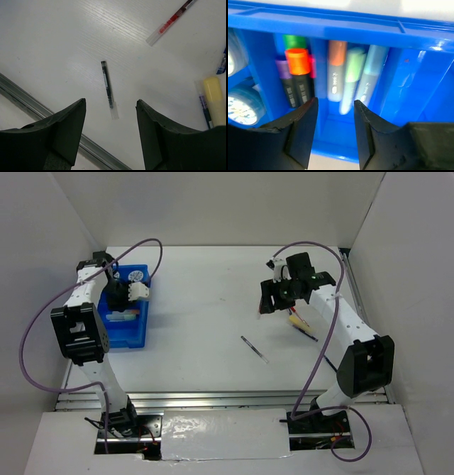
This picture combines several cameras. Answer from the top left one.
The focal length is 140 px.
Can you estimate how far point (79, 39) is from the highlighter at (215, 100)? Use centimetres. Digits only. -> 30.1
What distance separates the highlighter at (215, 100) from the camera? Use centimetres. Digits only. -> 24.7
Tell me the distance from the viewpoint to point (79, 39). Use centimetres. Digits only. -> 31.5
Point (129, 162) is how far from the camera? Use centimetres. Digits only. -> 35.9
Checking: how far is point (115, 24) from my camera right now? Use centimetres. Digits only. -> 28.2
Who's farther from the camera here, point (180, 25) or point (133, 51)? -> point (133, 51)
